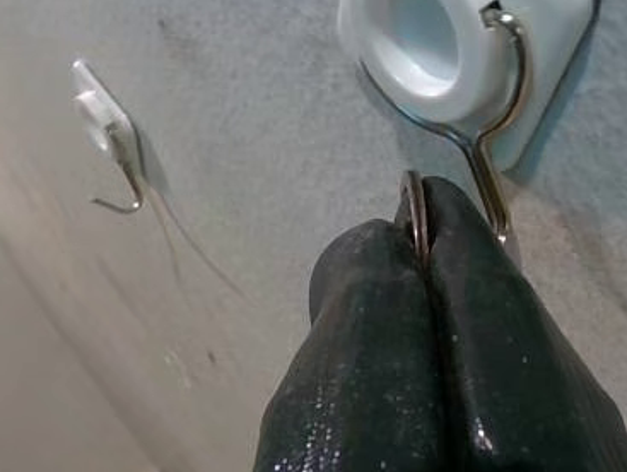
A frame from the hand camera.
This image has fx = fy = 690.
> Less than 3 centimeters from the camera: is that where the surface at (568, 389) is?
No
> Estimate the distance between the camera and the surface at (429, 60). Round it. Reply in plain English.
Maybe 12 centimeters.
> If I'm looking through this camera, how far away is the surface at (472, 166)? Round it. Reply in plain English.
Looks like 12 centimeters.
> Depth of the surface at (127, 76) from the viewer? Round it. Reply in plain English.
About 28 centimeters from the camera.
> What is the depth value of the surface at (598, 91)? Round it. Reply in plain English.
Depth: 10 centimeters.
> Tell me the distance from the camera to the surface at (55, 59). Round it. Reply in plain English.
Looks like 36 centimeters.
> The surface at (564, 81) — depth? Round it. Reply in plain English.
It's roughly 10 centimeters from the lens.
